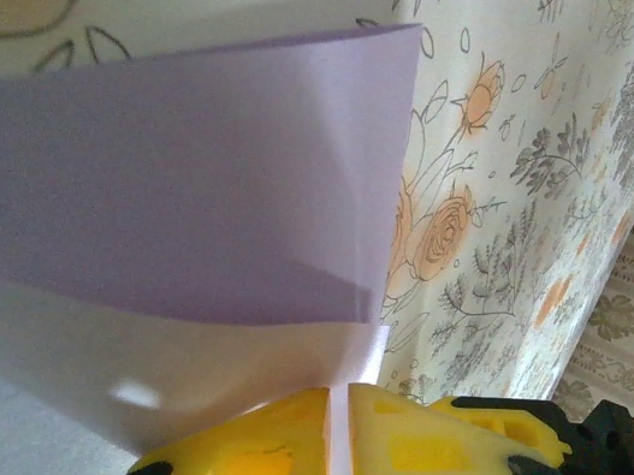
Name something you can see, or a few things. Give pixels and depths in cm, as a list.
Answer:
- paper (184, 188): 5.4 cm

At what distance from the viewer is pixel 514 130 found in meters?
0.143

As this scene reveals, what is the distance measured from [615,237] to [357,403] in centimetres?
49.2

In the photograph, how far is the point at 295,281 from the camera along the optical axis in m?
0.073

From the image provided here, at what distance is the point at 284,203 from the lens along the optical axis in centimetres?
6.6

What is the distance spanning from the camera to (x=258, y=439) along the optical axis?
72 millimetres

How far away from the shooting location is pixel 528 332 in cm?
30.1

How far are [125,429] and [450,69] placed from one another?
9.1 centimetres

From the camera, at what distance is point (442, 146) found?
0.365 ft

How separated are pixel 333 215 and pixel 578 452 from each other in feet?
0.430

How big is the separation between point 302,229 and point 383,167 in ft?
0.070

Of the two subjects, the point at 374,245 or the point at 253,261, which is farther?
the point at 374,245

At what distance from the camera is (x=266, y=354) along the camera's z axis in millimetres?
72

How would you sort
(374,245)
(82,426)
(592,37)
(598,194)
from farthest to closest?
1. (598,194)
2. (592,37)
3. (374,245)
4. (82,426)

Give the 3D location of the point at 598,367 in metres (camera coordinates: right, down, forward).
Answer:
(0.402, 0.186, 0.652)

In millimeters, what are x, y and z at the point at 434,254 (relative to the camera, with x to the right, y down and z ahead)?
(34, 5, 134)

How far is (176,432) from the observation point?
0.216ft

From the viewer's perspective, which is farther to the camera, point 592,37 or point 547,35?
point 592,37
